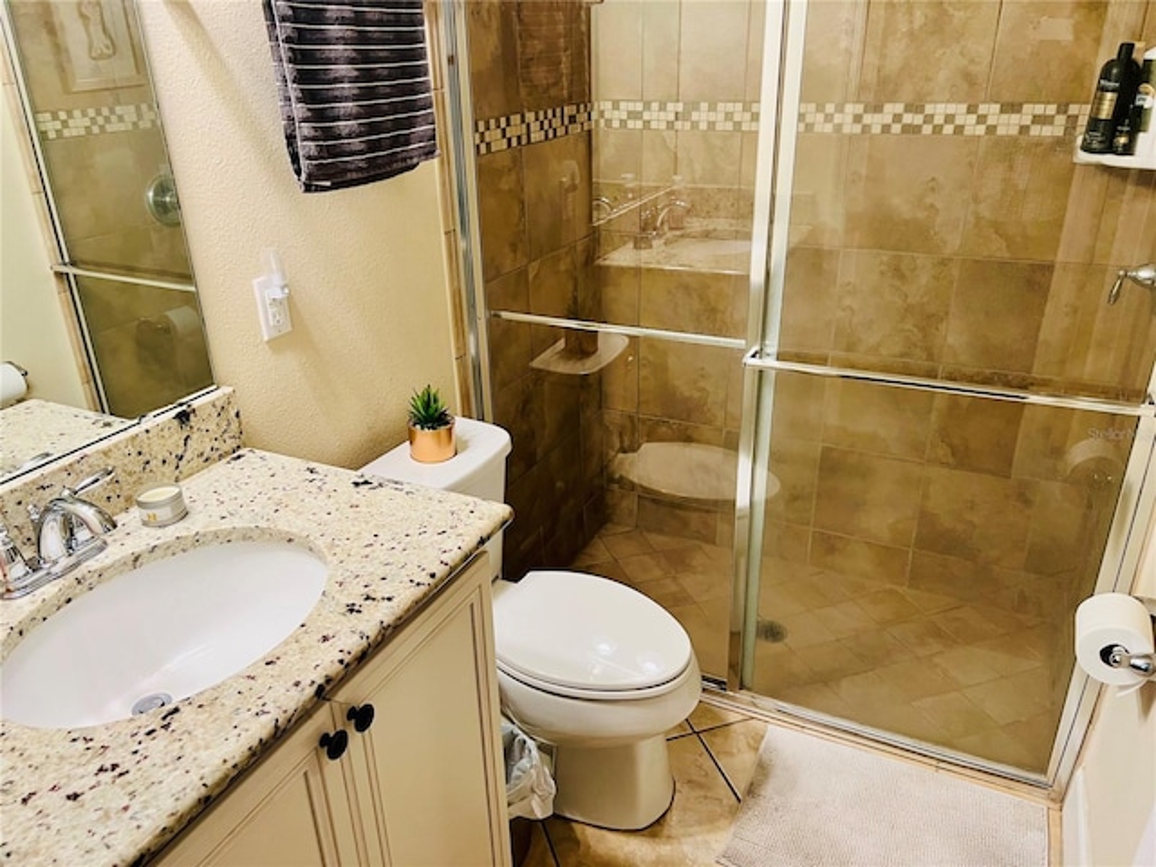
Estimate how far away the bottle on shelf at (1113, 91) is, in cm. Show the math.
Edge pixels: (1128, 42), (1098, 154)
True size: about 25.7 cm
Size in pixels = sqrt((1128 - 1098)^2 + (154 - 42)^2) = 116 px
Focal length: about 850 px
Depth = focal length * true size / size in pixels = 850 * 25.7 / 116 = 188.3 cm
